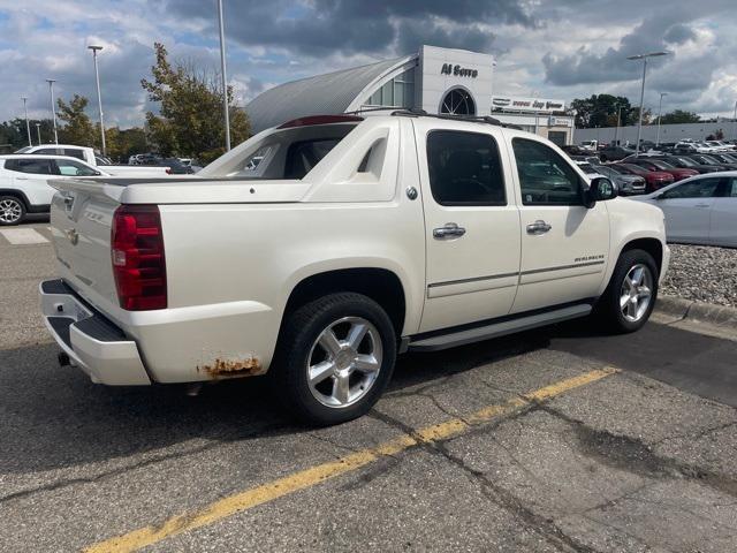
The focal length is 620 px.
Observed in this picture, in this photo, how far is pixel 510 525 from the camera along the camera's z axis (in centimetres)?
275

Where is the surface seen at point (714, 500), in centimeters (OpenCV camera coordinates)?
(167, 108, 299)

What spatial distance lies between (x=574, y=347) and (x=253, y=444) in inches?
120

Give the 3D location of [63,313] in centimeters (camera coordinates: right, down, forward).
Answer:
(-187, 23, 379)

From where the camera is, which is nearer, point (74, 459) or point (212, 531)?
point (212, 531)

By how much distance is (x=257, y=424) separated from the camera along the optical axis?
3.73 metres

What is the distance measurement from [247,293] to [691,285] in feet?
19.0

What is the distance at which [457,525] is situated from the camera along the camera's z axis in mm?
2744

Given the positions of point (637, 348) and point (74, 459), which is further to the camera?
point (637, 348)

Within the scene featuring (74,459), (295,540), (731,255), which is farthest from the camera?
(731,255)

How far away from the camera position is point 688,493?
3055 millimetres

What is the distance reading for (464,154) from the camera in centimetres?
424

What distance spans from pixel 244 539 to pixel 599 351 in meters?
3.60

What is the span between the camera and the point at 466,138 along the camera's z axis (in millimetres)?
4277

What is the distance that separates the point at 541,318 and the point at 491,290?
0.70 m

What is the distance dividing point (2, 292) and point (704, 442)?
7418 mm

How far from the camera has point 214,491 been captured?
299 centimetres

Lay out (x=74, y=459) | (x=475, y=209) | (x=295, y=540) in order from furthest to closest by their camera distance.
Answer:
(x=475, y=209), (x=74, y=459), (x=295, y=540)

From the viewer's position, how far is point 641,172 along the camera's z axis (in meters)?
25.7

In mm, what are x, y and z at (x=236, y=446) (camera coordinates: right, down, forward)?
(-735, 947, 3449)

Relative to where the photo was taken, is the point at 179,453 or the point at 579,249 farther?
the point at 579,249

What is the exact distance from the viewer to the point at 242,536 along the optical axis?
104 inches

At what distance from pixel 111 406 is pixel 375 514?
206 cm
